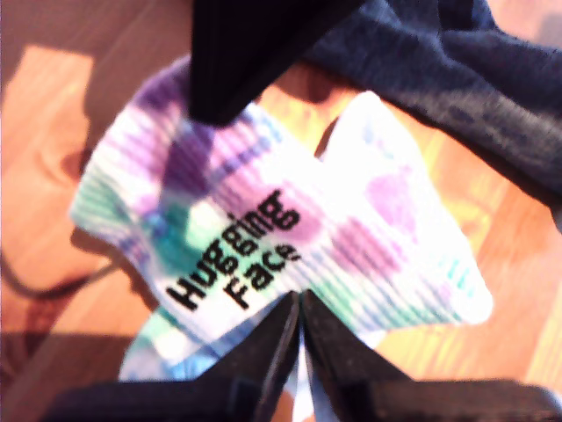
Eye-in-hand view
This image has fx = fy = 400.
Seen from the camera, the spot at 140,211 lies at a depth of 118 millimeters.
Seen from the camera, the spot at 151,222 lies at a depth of 121 millimeters.
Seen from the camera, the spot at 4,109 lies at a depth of 153 millimeters.
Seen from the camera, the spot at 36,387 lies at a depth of 142 millimeters.
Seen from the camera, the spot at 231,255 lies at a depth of 129 millimeters.
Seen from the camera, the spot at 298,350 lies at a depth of 119 millimeters.
